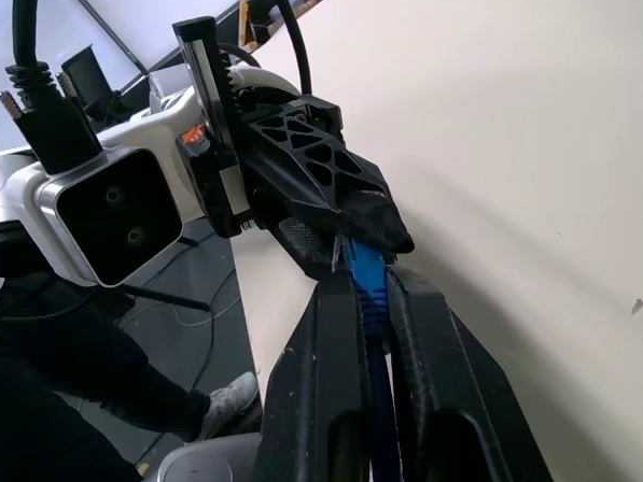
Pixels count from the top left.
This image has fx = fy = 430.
Out of the spot at (191, 48) and the spot at (186, 412), the one further from the camera is the spot at (186, 412).
In this photo, of the spot at (203, 156) and the spot at (520, 228), the more distant one is the spot at (520, 228).
The distance separating the spot at (191, 48) and the spot at (558, 366) is roughly 17.1 centimeters.
For the spot at (453, 223) versus the spot at (558, 366), closer to the camera is the spot at (558, 366).
